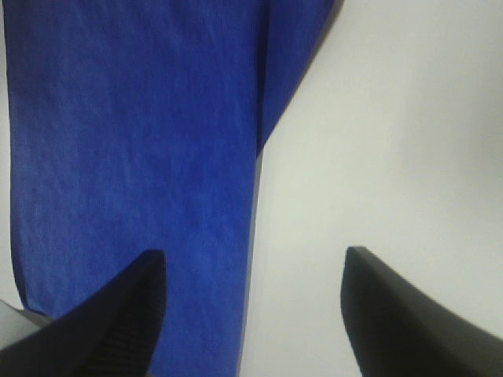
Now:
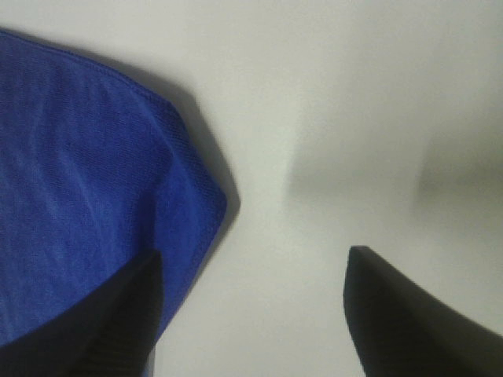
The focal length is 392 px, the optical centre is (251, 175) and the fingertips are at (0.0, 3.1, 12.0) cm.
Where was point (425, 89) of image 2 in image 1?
out of view
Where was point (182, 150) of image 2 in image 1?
out of view
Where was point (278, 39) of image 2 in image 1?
out of view
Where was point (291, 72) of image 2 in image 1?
out of view
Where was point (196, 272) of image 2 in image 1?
[308, 58]
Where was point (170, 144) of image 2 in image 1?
out of view
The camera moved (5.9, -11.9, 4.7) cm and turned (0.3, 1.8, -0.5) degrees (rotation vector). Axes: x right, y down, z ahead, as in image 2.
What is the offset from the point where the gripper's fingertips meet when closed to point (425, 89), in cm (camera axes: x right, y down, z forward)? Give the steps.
In image 1: out of view, so can't triangulate
Estimated depth ~ 15.3 cm
Right of the camera = (x - centre x) * depth / focal length = (425 - 251) * 15.3 / 392 = 6.8 cm
Down from the camera = (y - centre y) * depth / focal length = (89 - 175) * 15.3 / 392 = -3.4 cm
Offset = (right, down, depth) - fingertips = (6.8, -3.4, 15.3) - (0.0, 3.1, 12.0) = (6.8, -6.5, 3.3) cm
Between the fingers? no
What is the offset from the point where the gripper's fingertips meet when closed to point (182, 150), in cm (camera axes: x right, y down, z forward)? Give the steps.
In image 1: out of view, so can't triangulate
Estimated depth ~ 18.7 cm
Right of the camera = (x - centre x) * depth / focal length = (182 - 251) * 18.7 / 392 = -3.3 cm
Down from the camera = (y - centre y) * depth / focal length = (150 - 175) * 18.7 / 392 = -1.2 cm
Offset = (right, down, depth) - fingertips = (-3.3, -1.2, 18.7) - (0.0, 3.1, 12.0) = (-3.3, -4.3, 6.7) cm
Between the fingers? no
